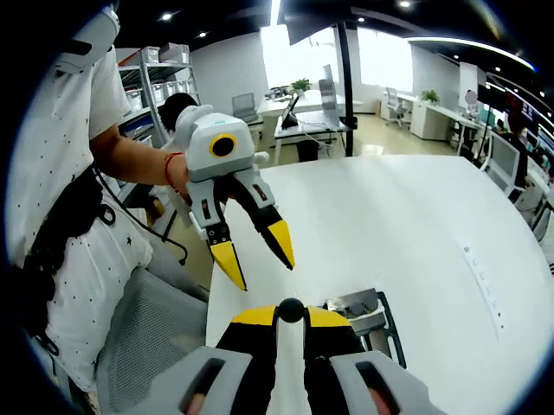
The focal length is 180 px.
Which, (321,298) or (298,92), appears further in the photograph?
(298,92)

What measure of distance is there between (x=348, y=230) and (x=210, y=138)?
33.9cm

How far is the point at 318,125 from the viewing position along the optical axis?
634mm

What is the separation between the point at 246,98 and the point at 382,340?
3.782 metres

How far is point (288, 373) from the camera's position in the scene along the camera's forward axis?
0.676 feet

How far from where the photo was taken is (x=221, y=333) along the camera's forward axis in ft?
0.867

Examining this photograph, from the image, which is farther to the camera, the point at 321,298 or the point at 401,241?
the point at 401,241

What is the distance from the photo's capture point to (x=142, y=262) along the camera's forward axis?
0.231 m

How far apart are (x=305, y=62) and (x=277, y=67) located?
611 mm

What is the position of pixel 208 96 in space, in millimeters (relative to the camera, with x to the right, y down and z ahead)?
(-1766, -2796, 3216)

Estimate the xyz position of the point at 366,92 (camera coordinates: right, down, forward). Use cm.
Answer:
(185.0, -292.4, 317.6)

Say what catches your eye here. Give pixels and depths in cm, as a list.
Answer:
- grey chair [151,341]: 18.5 cm
- small dark rubber stopper [289,308]: 11.7 cm

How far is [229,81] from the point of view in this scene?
10.074 ft

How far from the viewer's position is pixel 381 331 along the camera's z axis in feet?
0.687

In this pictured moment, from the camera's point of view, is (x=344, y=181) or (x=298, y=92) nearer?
(x=344, y=181)

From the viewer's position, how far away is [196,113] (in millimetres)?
159

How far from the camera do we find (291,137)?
0.639 meters

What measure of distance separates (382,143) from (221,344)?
301.3 cm
